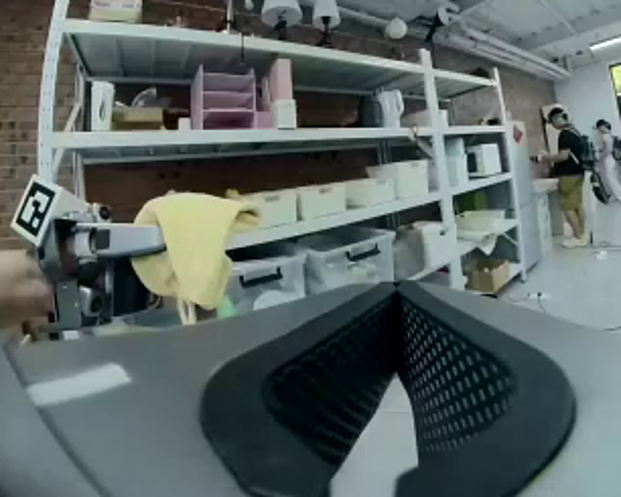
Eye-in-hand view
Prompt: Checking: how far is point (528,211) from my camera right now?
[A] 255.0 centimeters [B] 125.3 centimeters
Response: [A]

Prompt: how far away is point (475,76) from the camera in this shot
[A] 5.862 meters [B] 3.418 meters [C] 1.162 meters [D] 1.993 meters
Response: [D]

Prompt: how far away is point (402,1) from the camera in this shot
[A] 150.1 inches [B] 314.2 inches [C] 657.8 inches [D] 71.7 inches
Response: [D]

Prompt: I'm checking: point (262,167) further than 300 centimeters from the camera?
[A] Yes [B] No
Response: [B]

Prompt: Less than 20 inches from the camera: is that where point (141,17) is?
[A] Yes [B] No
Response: [B]

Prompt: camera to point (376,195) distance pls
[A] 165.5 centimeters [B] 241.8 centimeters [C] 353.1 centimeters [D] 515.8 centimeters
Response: [A]

